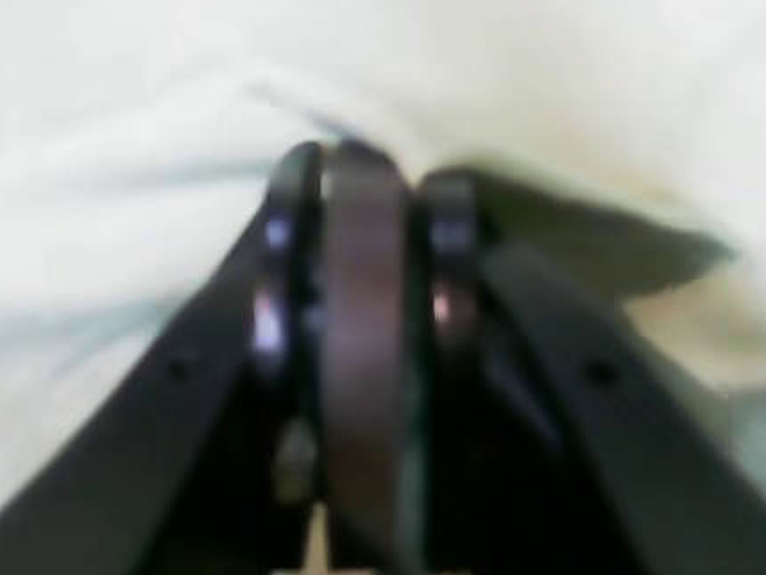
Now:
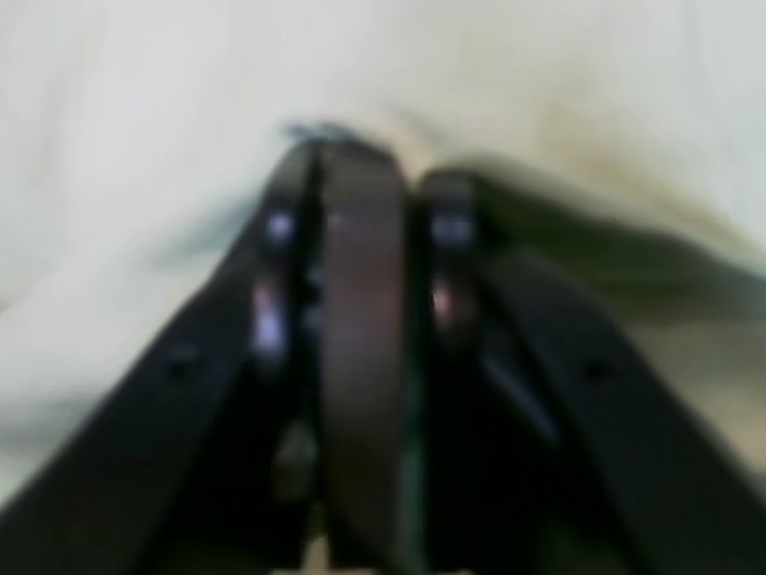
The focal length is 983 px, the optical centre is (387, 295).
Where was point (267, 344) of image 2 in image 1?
on the gripper
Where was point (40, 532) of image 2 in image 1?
on the gripper
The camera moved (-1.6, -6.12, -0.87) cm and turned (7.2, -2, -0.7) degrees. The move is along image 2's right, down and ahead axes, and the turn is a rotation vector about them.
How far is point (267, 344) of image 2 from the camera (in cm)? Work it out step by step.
In image 1: it moves with the camera, so can't triangulate
Depth ≈ 9.1 cm
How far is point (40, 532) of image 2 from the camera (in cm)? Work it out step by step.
In image 1: it moves with the camera, so can't triangulate
Depth ≈ 6.8 cm
